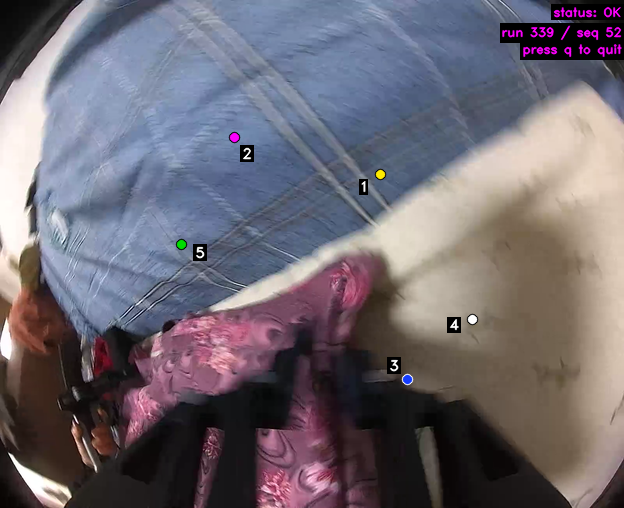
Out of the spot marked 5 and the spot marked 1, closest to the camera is the spot marked 1.
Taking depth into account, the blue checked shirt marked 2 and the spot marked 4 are 161 mm apart.
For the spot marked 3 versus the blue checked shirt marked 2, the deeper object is the blue checked shirt marked 2.
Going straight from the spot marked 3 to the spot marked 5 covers 196 mm.
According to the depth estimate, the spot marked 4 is 89 mm from the camera.
